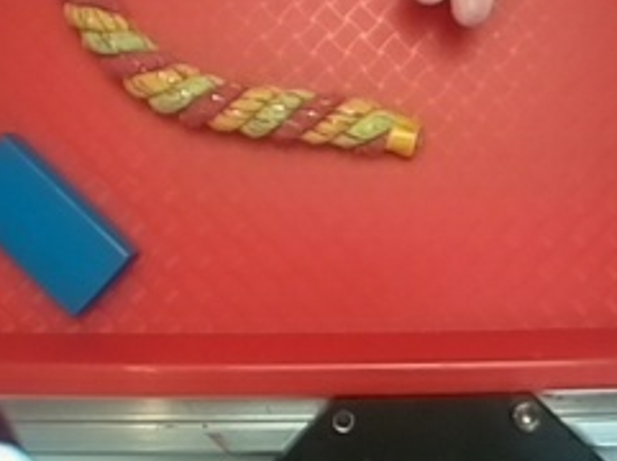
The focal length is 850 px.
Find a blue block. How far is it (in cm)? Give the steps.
Position in the image: (26, 208)
Endpoints: (11, 255), (73, 190)
Apparent size = √((73 − 11)² + (255 − 190)²) = 90 px
Actual size ≈ 3.0 cm
Distance = focal length × actual size ÷ apparent size = 850 × 3.0 ÷ 90 = 28.3 cm
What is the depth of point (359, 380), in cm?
27.0
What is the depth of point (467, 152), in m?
0.29
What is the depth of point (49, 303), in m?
0.29
